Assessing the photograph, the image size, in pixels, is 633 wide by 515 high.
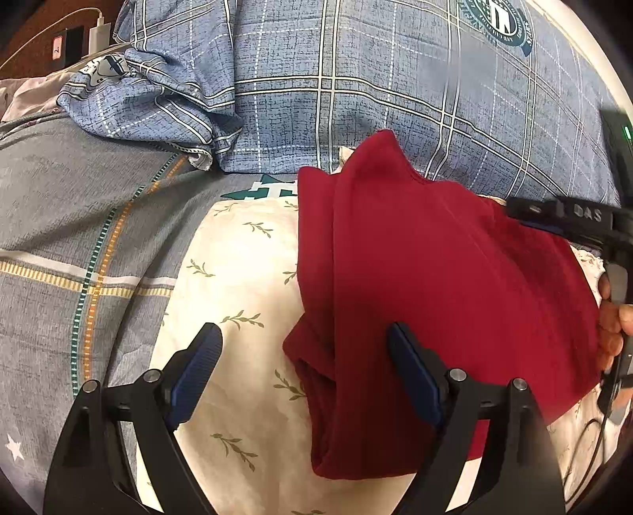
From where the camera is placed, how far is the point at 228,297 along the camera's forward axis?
149 mm

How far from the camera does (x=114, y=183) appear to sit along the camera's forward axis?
0.145 metres

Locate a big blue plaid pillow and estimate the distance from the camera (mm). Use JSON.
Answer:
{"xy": [395, 79], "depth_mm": 203}

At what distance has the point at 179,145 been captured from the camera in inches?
8.18

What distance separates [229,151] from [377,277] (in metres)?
0.233

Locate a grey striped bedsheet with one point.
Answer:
(71, 246)

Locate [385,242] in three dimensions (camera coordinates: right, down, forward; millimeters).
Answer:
(50, -10, 147)

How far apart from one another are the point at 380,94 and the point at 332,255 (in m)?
0.205

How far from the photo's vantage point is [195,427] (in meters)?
0.095

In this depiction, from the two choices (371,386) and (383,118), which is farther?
(383,118)

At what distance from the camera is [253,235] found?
7.18 inches

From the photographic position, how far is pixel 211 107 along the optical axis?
0.681ft

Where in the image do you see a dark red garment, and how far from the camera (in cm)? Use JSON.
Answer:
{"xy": [435, 285], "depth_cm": 12.9}

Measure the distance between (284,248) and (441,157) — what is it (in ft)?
0.743

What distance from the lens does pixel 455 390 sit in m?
0.061

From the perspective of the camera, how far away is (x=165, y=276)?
167mm

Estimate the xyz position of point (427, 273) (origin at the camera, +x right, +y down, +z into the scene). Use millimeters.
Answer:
(74, 9, 134)

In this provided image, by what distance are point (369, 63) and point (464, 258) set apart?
22.4cm

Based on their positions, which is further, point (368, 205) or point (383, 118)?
point (383, 118)

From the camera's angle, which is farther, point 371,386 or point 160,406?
point 371,386

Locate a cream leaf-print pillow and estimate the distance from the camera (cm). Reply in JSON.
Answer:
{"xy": [237, 293], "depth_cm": 15.1}
